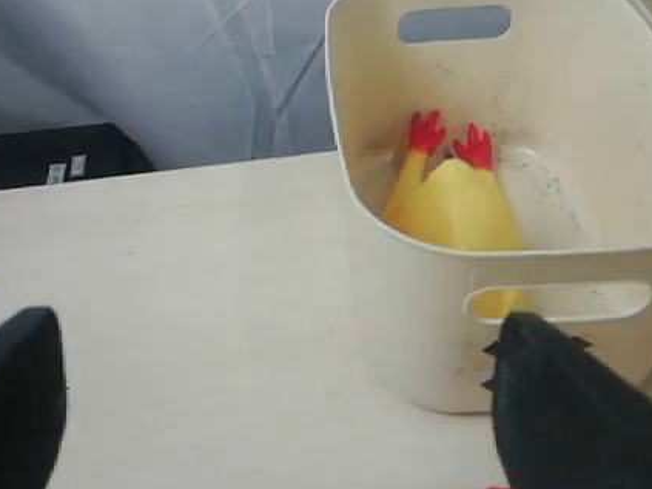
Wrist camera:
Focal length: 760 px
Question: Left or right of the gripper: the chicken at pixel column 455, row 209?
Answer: right

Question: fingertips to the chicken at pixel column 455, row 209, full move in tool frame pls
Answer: right 99 millimetres, down 102 millimetres, forward 286 millimetres

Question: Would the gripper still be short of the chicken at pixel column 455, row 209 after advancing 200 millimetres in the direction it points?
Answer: yes

